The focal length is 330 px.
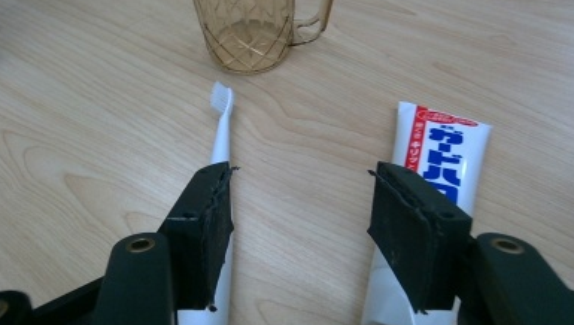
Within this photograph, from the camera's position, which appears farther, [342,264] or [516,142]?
[516,142]

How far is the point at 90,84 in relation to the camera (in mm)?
255

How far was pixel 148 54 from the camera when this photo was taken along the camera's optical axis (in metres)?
0.273

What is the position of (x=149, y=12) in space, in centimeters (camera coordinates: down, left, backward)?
(-14.2, 13.0, -30.3)

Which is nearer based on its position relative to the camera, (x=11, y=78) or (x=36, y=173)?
(x=36, y=173)

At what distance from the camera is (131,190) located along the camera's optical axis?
20.6cm

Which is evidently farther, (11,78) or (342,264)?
(11,78)

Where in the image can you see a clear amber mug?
(248, 24)

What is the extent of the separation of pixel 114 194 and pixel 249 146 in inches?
3.67

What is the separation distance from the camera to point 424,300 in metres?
0.075

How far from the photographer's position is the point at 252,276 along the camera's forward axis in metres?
0.179

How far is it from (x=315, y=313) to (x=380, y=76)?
18.1 cm

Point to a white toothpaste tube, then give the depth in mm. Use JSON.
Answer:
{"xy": [440, 146], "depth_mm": 196}

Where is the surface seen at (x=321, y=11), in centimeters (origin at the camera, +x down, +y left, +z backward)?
(-12.0, -2.7, -25.9)

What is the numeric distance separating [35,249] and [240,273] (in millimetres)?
124

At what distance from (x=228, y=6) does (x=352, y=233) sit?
0.539 ft

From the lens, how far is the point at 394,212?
8.8cm

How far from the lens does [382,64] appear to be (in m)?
0.264

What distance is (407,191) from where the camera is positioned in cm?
8.5

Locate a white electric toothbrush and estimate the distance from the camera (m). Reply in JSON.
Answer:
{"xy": [221, 127], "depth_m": 0.214}
